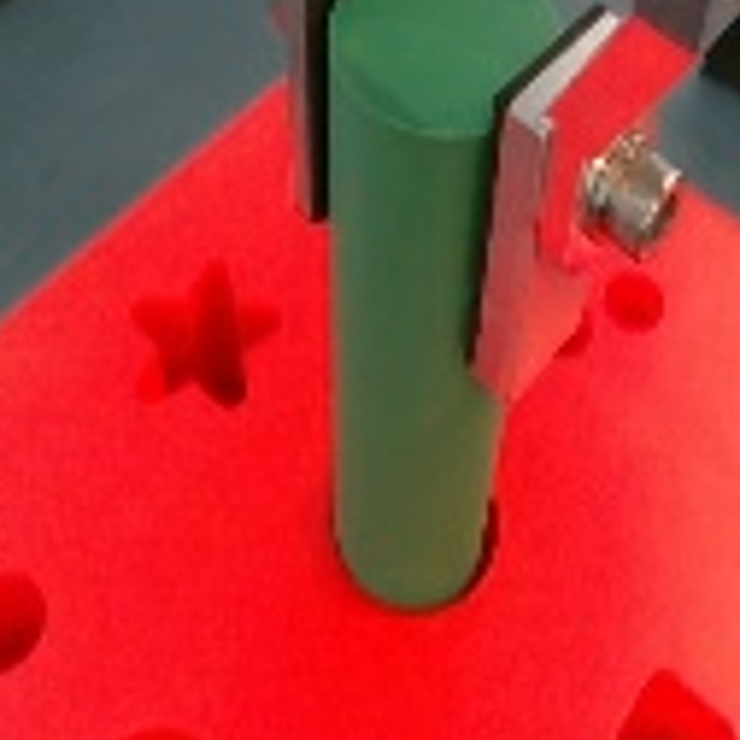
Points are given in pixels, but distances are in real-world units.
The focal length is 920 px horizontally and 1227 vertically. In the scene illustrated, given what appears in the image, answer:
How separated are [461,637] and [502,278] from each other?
0.07m

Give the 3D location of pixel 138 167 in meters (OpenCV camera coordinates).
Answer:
(-0.084, -0.055, 0.338)

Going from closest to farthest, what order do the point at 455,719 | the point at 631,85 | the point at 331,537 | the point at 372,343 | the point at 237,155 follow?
the point at 631,85, the point at 372,343, the point at 455,719, the point at 331,537, the point at 237,155

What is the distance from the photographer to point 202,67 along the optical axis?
368 millimetres

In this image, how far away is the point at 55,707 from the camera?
176 millimetres

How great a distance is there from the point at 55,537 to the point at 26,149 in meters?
0.18

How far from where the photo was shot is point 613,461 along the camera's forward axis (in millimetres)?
206

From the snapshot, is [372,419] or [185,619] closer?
[372,419]

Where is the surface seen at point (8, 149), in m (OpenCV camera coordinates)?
(-0.134, -0.061, 0.344)

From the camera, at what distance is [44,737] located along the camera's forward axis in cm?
17.3

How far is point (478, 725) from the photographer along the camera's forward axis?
17.4cm

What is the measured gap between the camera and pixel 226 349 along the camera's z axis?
0.820ft

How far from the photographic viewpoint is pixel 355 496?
0.569 ft

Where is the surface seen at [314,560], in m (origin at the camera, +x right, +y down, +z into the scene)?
(-0.012, 0.030, 0.193)

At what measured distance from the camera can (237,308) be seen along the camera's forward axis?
232 millimetres

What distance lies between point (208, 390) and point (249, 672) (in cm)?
8.4

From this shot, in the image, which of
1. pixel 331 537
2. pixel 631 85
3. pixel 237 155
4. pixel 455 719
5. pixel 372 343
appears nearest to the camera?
pixel 631 85

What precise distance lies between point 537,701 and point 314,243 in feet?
0.36

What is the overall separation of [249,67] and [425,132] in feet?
0.86

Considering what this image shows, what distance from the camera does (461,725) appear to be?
17.4 cm

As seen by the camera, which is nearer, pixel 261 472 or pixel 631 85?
pixel 631 85

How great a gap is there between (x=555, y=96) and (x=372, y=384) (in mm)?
51
